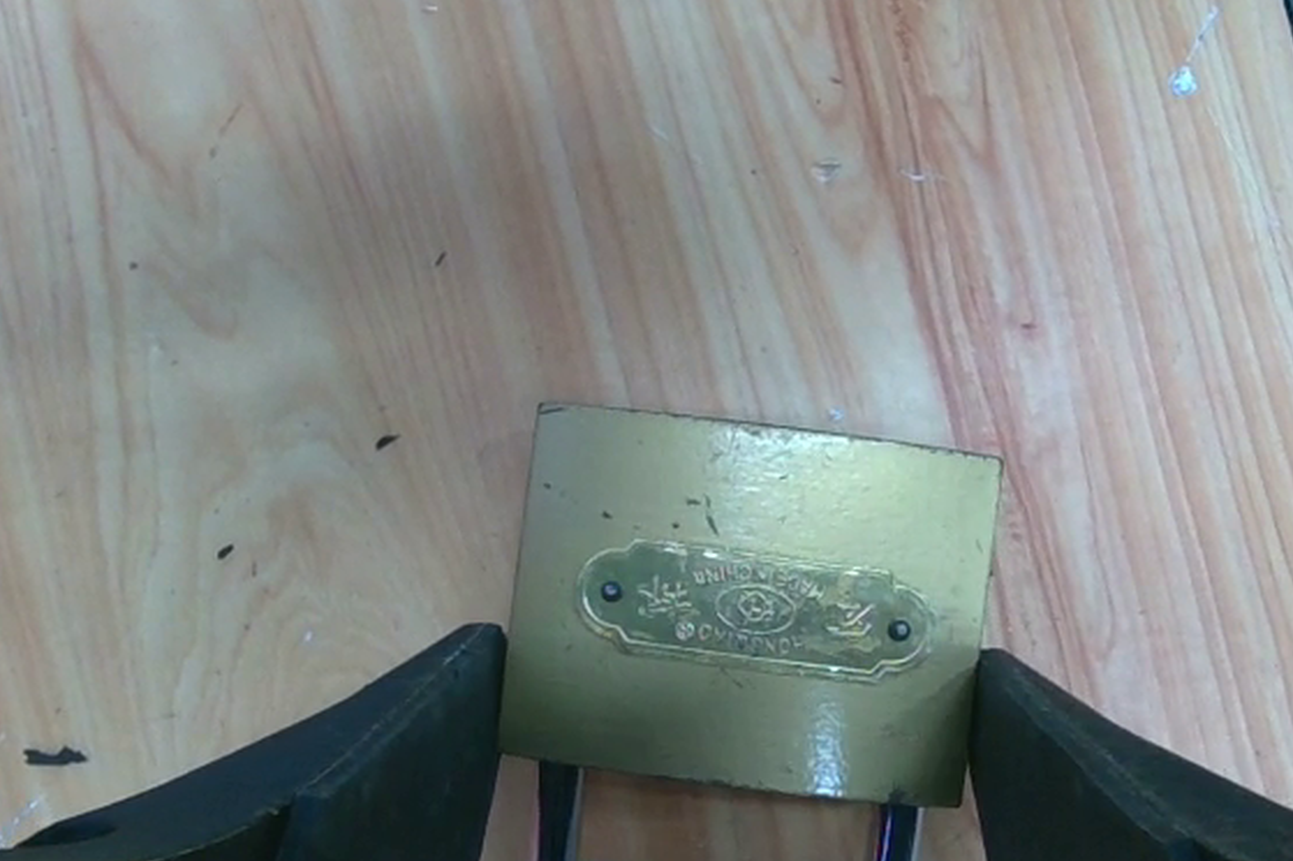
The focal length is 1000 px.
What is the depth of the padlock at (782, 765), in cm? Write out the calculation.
Physical size ≈ 6.4 cm
Edges: (501, 731), (960, 787)
Size in pixels = √((960 − 501)² + (787 − 731)²) = 462 px
Distance from the camera = focal length × physical size / size in pixels = 1000 × 6.4 / 462 = 13.9 cm
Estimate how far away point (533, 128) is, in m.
0.15
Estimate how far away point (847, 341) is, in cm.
15.5
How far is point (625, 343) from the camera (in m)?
0.15
